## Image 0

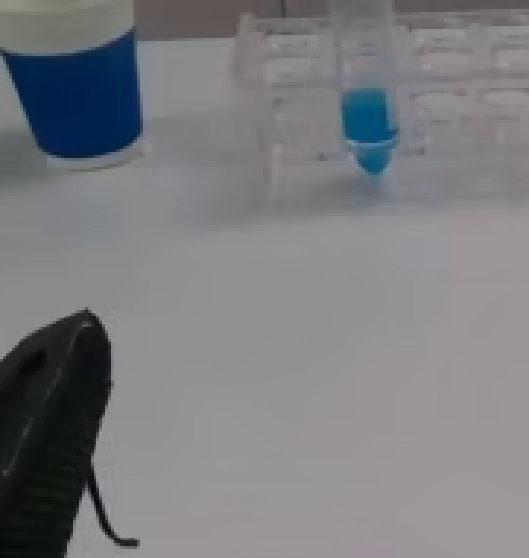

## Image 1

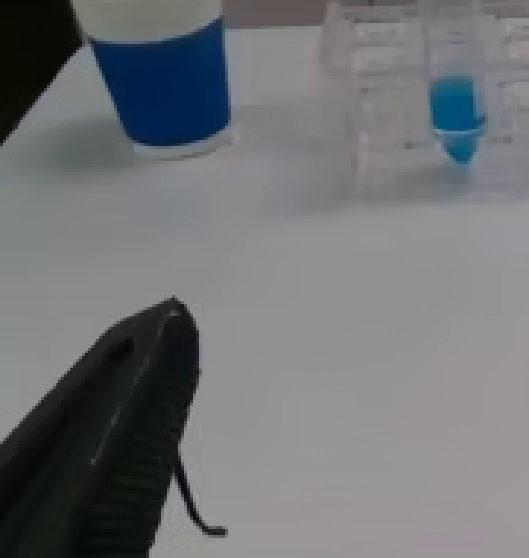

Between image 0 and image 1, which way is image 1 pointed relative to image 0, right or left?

left

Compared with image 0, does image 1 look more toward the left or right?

left

